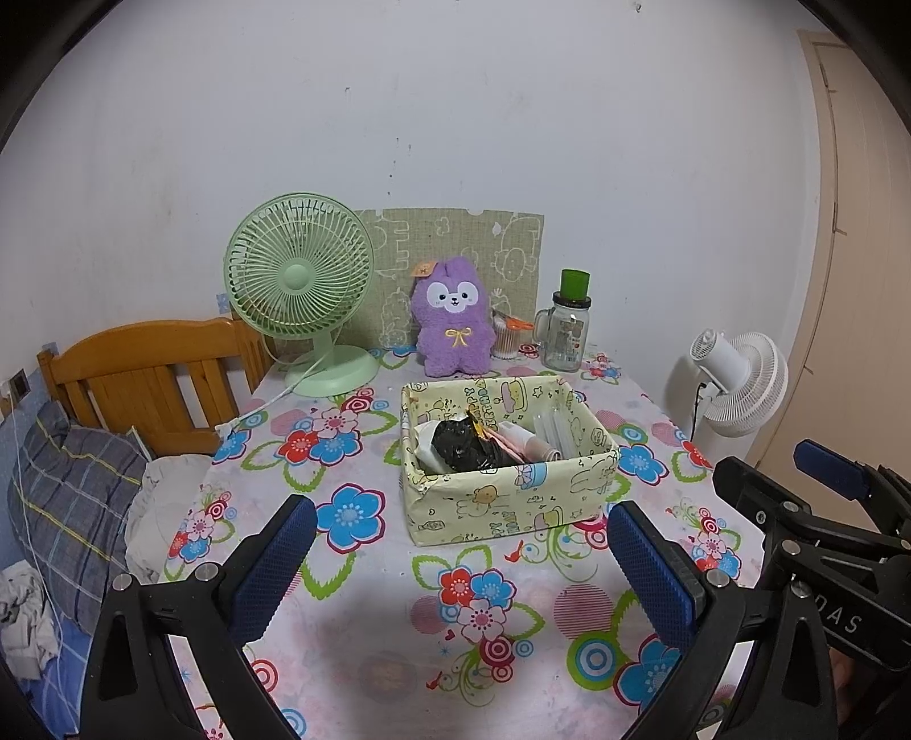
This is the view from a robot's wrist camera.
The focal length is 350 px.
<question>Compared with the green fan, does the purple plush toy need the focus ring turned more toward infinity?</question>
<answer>yes</answer>
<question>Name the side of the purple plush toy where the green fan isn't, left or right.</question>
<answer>right</answer>
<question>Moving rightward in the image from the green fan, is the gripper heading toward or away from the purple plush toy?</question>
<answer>toward</answer>
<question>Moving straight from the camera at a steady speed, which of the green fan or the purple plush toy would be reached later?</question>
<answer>the purple plush toy</answer>
